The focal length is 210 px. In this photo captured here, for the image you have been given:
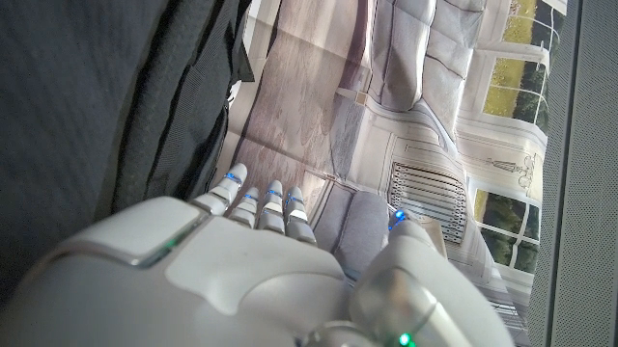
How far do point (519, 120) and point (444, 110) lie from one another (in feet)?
0.664

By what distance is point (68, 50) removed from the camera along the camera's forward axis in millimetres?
87

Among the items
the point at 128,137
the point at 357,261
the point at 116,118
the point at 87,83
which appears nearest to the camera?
the point at 87,83

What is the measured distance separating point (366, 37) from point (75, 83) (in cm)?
53.9

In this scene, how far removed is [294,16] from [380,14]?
247 mm

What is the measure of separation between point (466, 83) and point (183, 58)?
0.735 metres

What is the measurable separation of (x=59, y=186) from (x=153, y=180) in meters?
0.081

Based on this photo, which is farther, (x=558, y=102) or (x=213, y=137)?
(x=558, y=102)

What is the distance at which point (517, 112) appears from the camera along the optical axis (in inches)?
22.67

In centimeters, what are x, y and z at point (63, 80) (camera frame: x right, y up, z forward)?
(-9.6, 3.6, 8.5)

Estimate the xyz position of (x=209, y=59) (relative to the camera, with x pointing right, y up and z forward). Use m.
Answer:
(-0.085, 0.098, 0.191)

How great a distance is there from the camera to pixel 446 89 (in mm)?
584

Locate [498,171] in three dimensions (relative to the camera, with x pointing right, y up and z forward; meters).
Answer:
(0.524, 0.018, 0.579)

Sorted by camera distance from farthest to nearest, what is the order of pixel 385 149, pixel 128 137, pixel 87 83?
pixel 385 149, pixel 128 137, pixel 87 83

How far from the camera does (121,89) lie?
12.3cm

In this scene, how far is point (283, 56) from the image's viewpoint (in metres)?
0.467

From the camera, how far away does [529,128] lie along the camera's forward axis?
56.9 cm

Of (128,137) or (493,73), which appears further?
(493,73)

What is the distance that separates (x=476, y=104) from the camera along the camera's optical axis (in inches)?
23.65

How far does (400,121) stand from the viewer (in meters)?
0.522

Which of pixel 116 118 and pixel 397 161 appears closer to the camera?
pixel 116 118

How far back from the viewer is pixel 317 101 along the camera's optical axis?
487mm

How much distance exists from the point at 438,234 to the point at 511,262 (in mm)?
265
